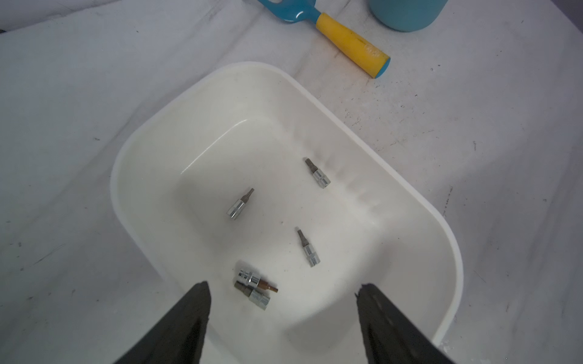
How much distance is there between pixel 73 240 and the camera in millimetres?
196

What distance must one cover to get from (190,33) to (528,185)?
44.4 cm

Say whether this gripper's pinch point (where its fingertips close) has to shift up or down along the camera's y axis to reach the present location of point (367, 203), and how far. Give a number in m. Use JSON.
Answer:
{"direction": "up", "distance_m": 0.028}

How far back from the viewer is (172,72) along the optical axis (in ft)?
0.82

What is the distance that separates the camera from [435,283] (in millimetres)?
151

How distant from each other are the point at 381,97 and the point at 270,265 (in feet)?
0.74

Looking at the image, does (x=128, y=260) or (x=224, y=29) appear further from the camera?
(x=224, y=29)

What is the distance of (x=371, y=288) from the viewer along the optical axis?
8.9cm

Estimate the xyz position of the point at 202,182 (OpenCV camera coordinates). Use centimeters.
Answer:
(-8.7, 0.3, 21.2)

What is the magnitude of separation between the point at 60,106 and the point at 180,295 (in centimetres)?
26.1

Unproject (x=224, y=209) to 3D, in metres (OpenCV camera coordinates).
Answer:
(-0.063, 0.029, 0.206)

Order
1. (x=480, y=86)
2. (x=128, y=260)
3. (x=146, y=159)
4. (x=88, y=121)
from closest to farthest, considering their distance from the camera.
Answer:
1. (x=146, y=159)
2. (x=128, y=260)
3. (x=88, y=121)
4. (x=480, y=86)

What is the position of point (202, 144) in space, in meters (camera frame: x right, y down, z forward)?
(-0.087, -0.034, 0.212)

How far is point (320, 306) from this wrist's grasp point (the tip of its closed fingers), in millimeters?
114

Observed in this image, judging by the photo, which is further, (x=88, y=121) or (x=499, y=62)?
(x=499, y=62)

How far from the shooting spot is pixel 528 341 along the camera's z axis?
0.19m

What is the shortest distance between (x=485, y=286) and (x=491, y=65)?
26.9 centimetres

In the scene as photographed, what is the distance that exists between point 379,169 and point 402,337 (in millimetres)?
119

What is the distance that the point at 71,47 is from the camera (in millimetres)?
252

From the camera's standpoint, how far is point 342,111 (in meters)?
0.25

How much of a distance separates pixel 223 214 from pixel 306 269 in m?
0.10

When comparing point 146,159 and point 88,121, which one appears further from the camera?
point 88,121

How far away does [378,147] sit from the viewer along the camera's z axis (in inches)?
9.35

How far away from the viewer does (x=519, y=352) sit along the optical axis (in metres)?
0.19

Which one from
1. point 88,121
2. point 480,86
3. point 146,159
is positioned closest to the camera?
point 146,159

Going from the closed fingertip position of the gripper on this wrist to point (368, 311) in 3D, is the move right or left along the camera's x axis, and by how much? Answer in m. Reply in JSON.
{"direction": "right", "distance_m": 0.036}

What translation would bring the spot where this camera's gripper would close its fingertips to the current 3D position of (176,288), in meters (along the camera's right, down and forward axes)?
(-0.070, 0.014, 0.034)
